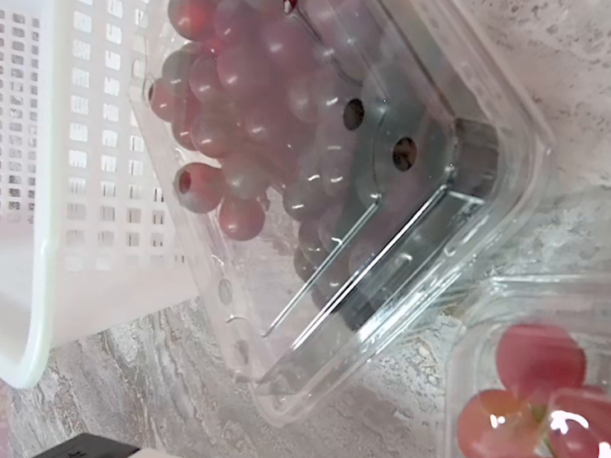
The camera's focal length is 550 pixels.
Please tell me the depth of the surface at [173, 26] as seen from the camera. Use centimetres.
22.9 centimetres
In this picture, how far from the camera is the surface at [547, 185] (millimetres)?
182 millimetres
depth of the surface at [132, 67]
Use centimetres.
27.3 centimetres
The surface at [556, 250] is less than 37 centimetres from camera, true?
yes
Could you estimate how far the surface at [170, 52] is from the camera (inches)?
9.5 inches
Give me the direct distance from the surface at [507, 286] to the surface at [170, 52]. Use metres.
0.158 metres
